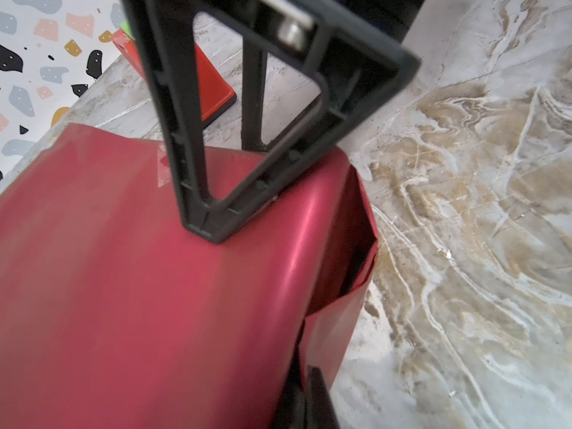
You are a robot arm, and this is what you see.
How far is it from the surface at x=543, y=250 over to the surface at x=515, y=284, in inches? Approximately 0.9 inches.
How far is it from the surface at x=490, y=260 over to the surface at x=125, y=365, in inches? Approximately 6.3 inches.
How far is it from the surface at x=471, y=278 over to the surface at x=111, y=406, in inches? Approximately 6.0 inches.
2.4 inches: is the surface at x=515, y=284 farther than that from the camera? (yes/no) Yes.
depth from camera for the surface at x=125, y=365
In inches, please. Approximately 3.5 inches.
Tell me: the surface at x=490, y=260 or the surface at x=111, y=406, which is nearer the camera? The surface at x=111, y=406.
Does the surface at x=471, y=278 lie beyond 10 inches of the camera? (yes/no) No.
